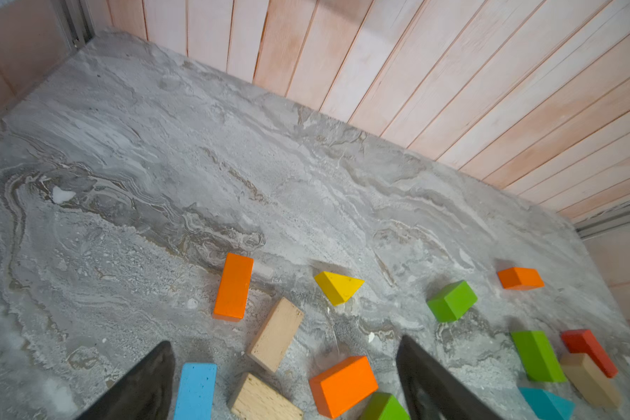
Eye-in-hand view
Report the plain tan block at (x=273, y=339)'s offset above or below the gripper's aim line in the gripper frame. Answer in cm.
11.7 cm down.
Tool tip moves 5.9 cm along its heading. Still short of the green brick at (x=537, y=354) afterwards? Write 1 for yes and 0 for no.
1
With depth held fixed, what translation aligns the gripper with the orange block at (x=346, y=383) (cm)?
6.0 cm to the right; 15.5 cm down.
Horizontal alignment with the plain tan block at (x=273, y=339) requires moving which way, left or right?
Left.
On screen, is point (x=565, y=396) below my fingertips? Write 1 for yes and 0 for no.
1.
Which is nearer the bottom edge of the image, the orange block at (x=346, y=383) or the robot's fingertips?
The orange block at (x=346, y=383).
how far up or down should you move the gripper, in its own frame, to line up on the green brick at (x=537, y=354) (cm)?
22.0 cm down.
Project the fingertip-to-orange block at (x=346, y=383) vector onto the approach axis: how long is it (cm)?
7.3 cm.
